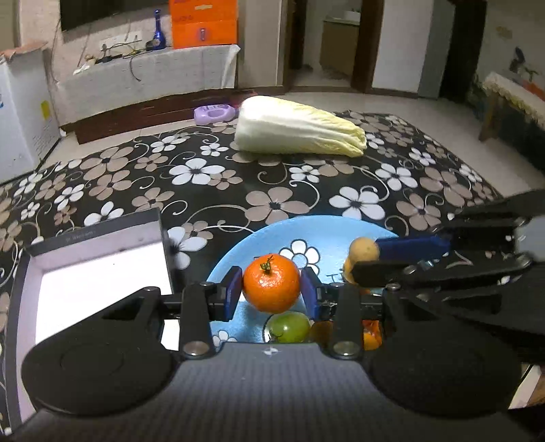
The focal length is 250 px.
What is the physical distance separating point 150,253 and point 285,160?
23.4 cm

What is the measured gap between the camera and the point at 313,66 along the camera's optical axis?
3.125 m

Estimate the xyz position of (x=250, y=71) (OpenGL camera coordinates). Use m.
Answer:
(-0.174, 1.179, -1.877)

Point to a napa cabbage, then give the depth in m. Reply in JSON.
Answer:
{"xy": [296, 127], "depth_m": 0.343}

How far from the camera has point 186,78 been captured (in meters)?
1.402

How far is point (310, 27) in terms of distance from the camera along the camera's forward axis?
8.882 ft

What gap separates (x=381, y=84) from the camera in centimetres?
235.9

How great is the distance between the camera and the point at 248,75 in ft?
6.210

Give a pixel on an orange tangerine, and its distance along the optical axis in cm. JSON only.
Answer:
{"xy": [271, 284], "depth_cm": 14.6}

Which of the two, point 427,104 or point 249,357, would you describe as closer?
point 249,357

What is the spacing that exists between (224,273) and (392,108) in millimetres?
2506

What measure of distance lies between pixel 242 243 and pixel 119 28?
81.94 inches

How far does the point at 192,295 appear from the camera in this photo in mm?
94

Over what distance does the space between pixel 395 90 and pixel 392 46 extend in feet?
1.811

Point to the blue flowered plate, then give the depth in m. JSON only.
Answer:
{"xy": [327, 234], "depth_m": 0.237}

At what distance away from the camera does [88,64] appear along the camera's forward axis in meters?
1.282

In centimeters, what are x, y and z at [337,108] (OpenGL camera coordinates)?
(54.6, 87.4, -193.9)

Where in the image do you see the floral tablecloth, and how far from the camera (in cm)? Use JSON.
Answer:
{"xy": [273, 204], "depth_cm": 30.2}

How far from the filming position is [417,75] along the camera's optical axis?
7.862 ft

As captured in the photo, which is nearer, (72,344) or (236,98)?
(72,344)
